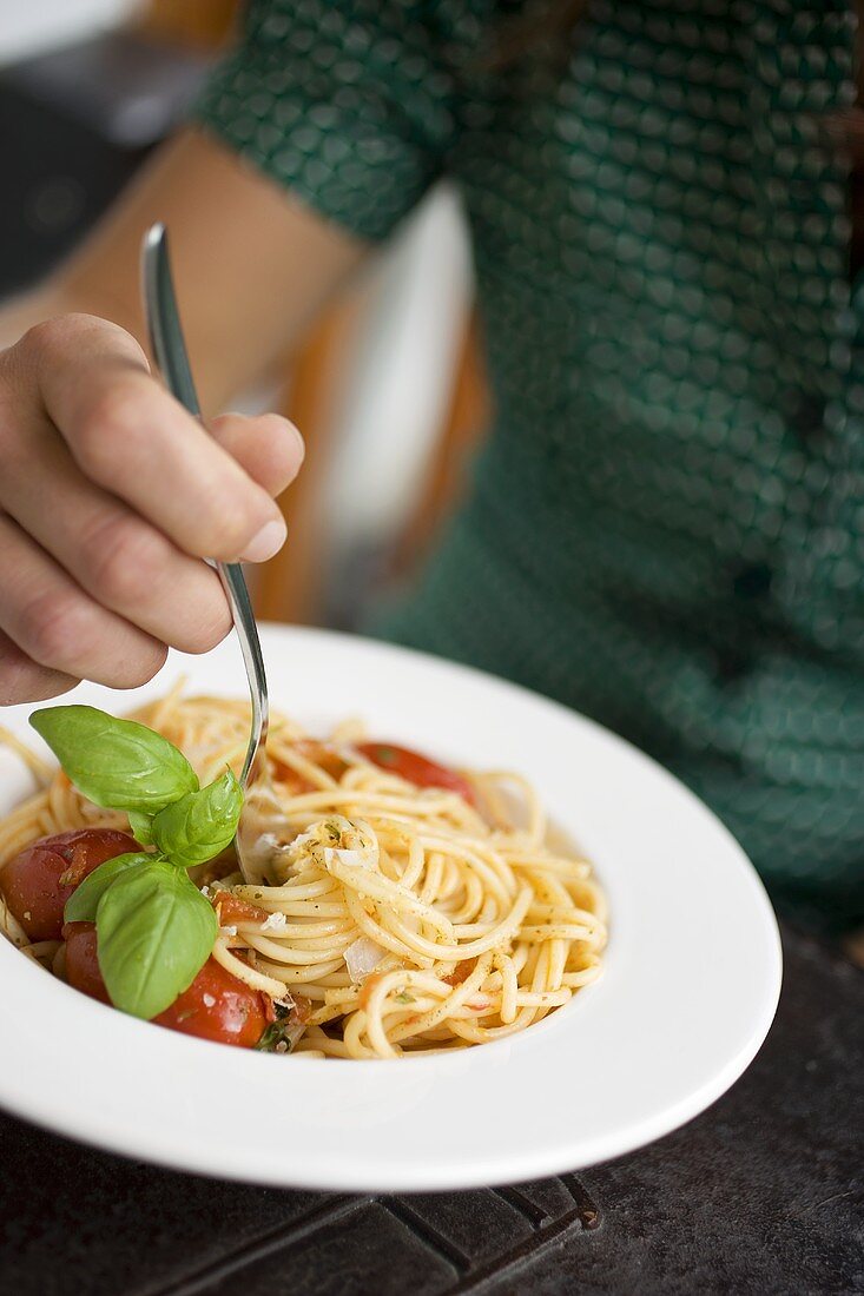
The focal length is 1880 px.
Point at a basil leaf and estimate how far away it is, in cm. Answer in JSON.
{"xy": [116, 759], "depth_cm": 49.5}
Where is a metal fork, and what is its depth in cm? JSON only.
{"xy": [230, 572], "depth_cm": 49.0}
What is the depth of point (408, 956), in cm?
52.9
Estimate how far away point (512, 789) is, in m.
0.63
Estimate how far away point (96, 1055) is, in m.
0.45
